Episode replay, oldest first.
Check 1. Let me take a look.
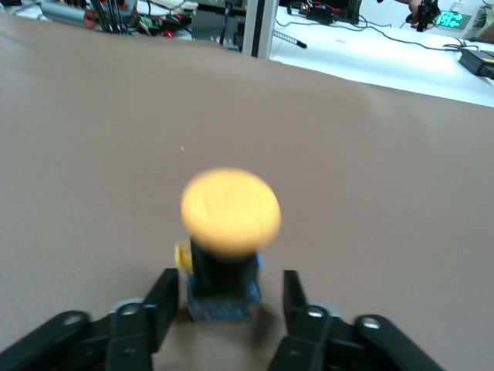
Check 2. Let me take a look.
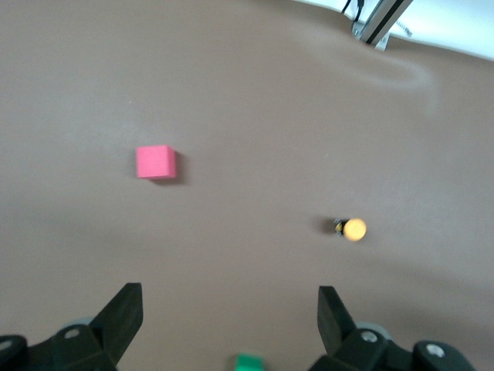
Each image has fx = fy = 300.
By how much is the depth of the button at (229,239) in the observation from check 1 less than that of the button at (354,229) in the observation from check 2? 0.409 metres.
